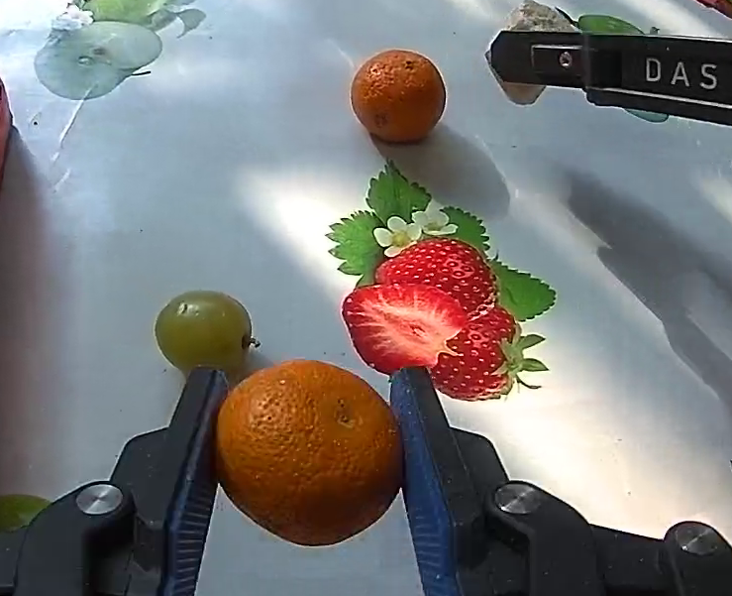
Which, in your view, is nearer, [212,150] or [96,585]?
[96,585]

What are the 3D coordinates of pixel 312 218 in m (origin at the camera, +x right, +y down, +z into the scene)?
(-0.019, -0.028, 0.214)

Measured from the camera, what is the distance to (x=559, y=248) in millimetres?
223

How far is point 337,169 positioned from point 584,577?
18.3 cm

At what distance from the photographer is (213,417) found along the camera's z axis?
4.15 inches

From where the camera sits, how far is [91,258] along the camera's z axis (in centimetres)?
19.3

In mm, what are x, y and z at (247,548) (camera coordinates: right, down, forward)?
(-31, 70, 156)

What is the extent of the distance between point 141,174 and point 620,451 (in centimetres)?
19.6

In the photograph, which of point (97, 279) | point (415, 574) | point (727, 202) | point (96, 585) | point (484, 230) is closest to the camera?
point (96, 585)

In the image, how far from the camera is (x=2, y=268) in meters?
0.185

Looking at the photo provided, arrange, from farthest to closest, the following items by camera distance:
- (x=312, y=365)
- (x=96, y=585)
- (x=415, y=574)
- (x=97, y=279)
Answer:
(x=97, y=279), (x=415, y=574), (x=312, y=365), (x=96, y=585)

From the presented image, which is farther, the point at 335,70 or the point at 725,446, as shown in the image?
the point at 335,70

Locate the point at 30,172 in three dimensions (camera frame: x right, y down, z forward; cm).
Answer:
(-12.9, -4.6, 20.7)

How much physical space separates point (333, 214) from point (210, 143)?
57mm

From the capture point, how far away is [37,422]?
16.2cm

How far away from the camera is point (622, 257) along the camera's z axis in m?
0.226

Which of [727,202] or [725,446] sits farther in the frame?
[727,202]

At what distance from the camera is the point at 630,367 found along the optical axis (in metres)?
0.202

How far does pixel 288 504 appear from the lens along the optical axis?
3.83 inches

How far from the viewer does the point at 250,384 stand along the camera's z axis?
0.108 m

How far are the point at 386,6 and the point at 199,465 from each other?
26.3 centimetres

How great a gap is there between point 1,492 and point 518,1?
0.336 meters

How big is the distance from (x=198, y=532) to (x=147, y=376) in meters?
0.099
